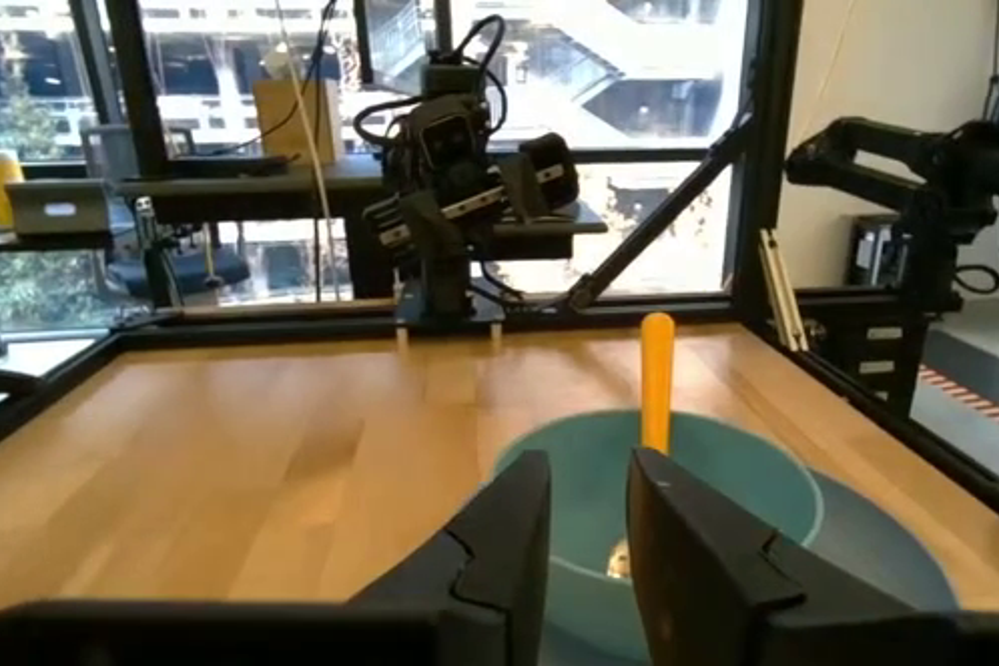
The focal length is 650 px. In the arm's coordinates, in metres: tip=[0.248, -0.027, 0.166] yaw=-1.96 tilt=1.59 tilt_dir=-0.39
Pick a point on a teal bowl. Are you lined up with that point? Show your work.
Teal bowl: at (723, 454)
Where the gripper would land if it went straight down: below the picture
Gap right in the picture ≈ 0.093 m
Gap up in the picture ≈ 0.225 m
Picture right, in the arm's axes = (cos(yaw), sin(yaw)) = (cos(-1.96), sin(-1.96)) = (-0.379, -0.925)
Picture up, in the arm's axes = (-sin(yaw), cos(yaw)) = (0.925, -0.379)
Move = gap right * picture right + gap up * picture up = 0.093 * (-0.379, -0.925) + 0.225 * (0.925, -0.379) = (0.173, -0.171) m
New position = tip + move = (0.248, -0.027) + (0.173, -0.171) = (0.421, -0.198) m
Distance to move = sqrt(0.173^2 + (-0.171)^2) = 0.243 m
Lined up (within 0.02 m)? 0.243 >= 0.02, so no
